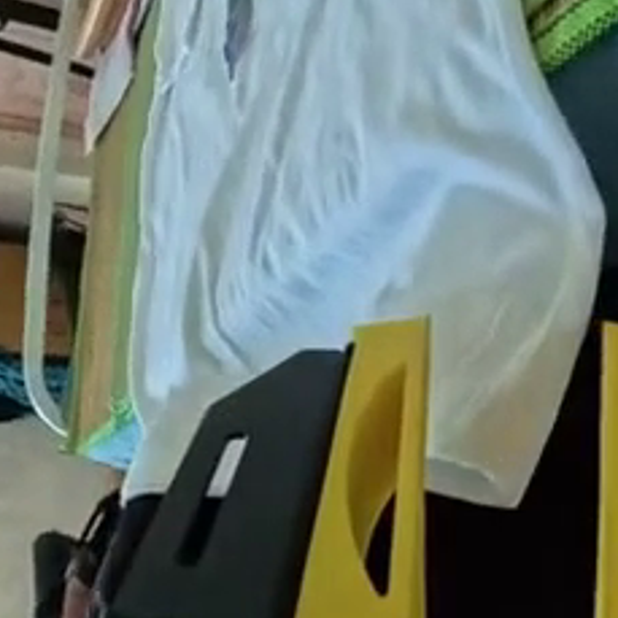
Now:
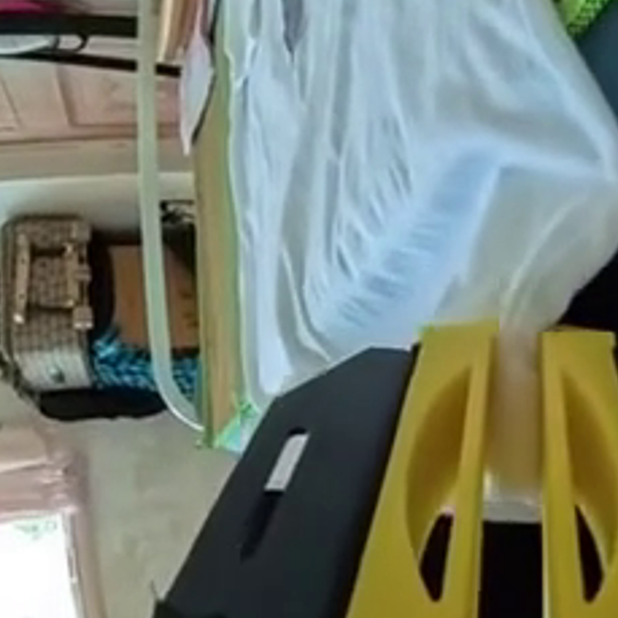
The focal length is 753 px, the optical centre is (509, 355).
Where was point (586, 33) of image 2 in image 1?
[556, 75]
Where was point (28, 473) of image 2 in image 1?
out of view
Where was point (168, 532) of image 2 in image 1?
[8, 546]
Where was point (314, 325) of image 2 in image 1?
[223, 327]
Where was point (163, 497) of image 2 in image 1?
[5, 508]
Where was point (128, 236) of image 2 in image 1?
[9, 231]
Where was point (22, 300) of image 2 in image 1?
out of view
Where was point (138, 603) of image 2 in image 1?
out of view
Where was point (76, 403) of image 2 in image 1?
out of view
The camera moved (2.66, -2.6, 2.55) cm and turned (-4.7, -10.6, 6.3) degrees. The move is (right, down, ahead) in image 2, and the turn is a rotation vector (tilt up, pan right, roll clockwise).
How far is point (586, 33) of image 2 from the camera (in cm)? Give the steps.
Match in image 1: (556, 75)
Lens distortion: too large to triangulate
Depth by eye ≈ 21.3 cm
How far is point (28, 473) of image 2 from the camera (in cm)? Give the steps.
Match in image 1: out of view, so can't triangulate
Depth by eye ≈ 317.3 cm
